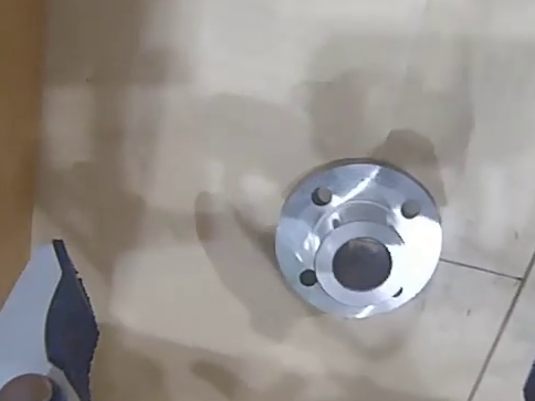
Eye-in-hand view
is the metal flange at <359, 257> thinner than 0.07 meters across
yes

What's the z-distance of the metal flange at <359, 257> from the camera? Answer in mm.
179 millimeters

